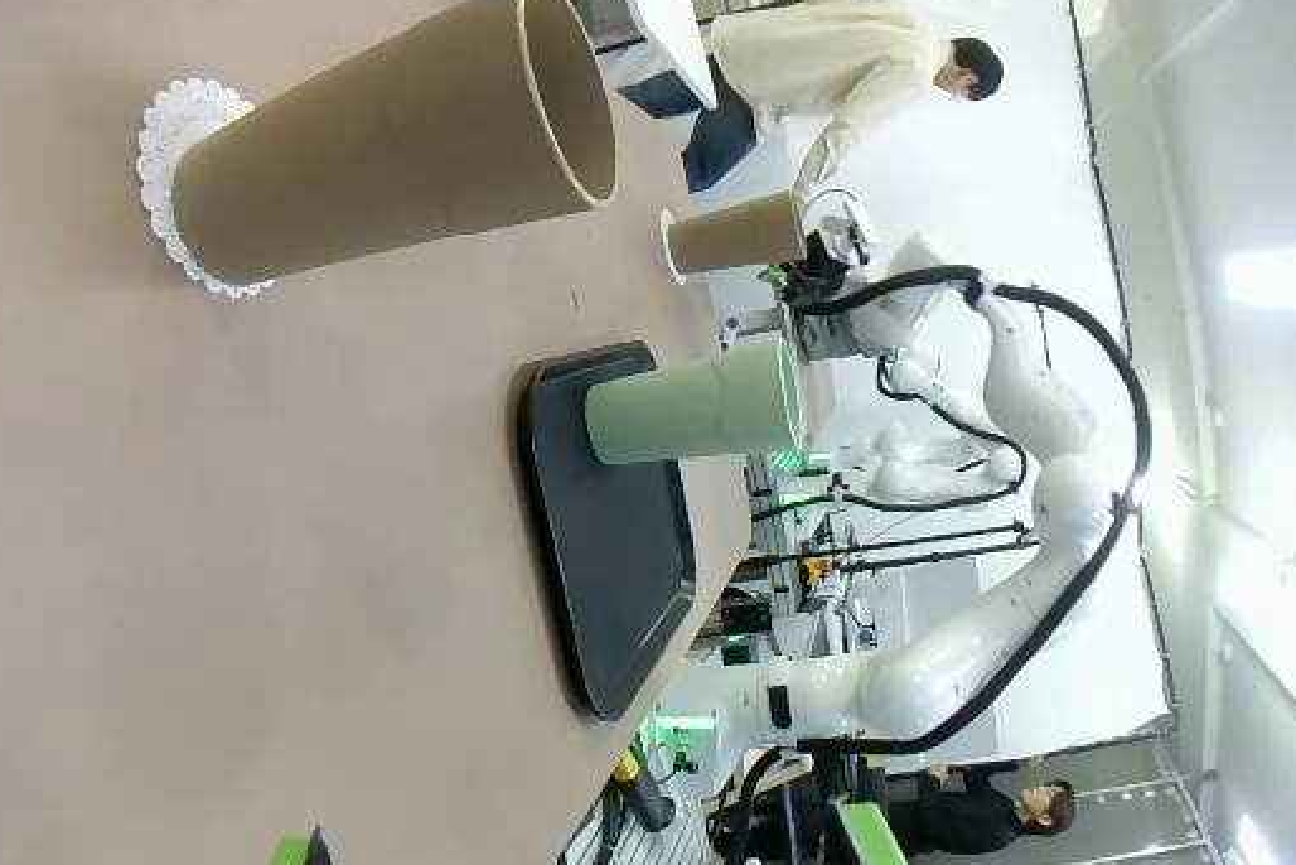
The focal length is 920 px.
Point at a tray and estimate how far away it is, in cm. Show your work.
Pixel: (611, 533)
Opposite edges: (573, 356), (647, 680)
Apparent size = √((647 − 573)² + (680 − 356)²) = 332 px
Actual size ≈ 26.6 cm
Distance = focal length × actual size ÷ apparent size = 920 × 26.6 ÷ 332 = 73.7 cm
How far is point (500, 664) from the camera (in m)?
0.530
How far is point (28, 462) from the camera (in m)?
0.247
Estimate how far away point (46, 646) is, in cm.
24.5
